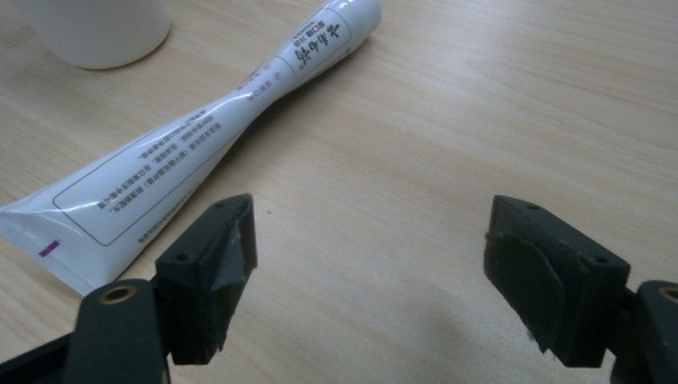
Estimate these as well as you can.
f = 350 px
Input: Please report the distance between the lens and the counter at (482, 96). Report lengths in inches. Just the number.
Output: 7.2
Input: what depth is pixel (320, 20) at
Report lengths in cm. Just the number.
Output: 17.0
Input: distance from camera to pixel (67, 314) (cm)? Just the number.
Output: 13.2
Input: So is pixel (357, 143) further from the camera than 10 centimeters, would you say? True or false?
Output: true
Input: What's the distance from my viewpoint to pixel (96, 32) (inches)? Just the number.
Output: 7.3
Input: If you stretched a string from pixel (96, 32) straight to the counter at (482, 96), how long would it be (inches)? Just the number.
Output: 8.2
